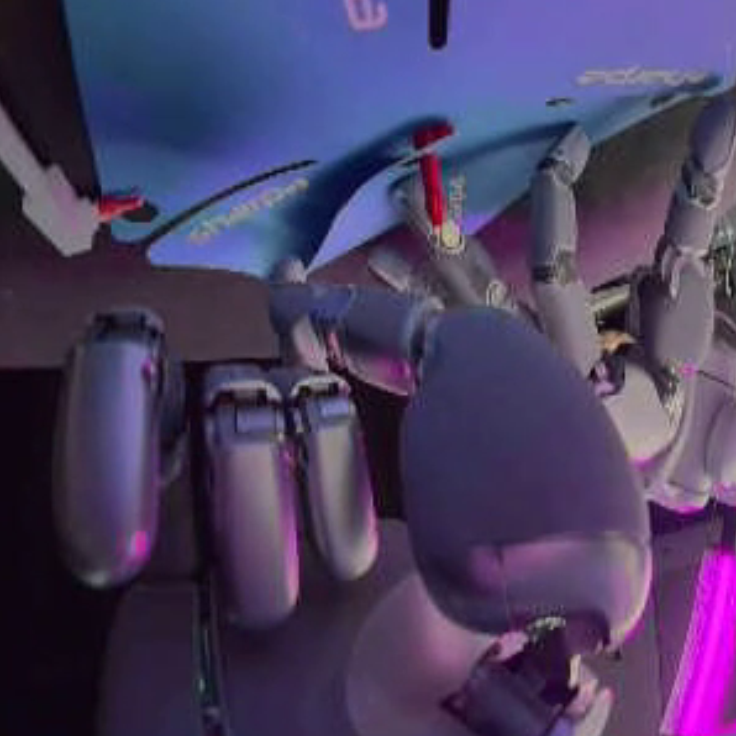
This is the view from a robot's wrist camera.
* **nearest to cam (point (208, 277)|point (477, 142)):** point (477, 142)
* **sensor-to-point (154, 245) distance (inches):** 5.1
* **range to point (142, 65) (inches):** 2.3
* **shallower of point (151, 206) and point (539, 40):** point (539, 40)
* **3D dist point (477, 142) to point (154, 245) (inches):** 5.9
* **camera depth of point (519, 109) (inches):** 4.4
